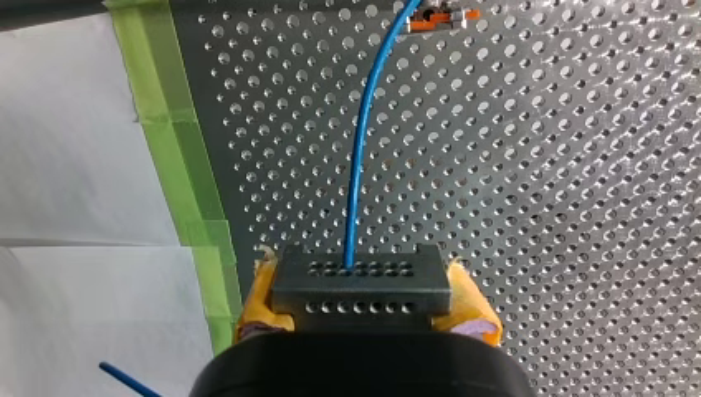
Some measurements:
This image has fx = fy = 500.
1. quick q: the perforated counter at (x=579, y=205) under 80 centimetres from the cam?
yep
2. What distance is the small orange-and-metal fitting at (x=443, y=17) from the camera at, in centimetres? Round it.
22 centimetres
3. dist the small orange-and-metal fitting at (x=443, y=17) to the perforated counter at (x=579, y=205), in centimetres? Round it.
26 centimetres
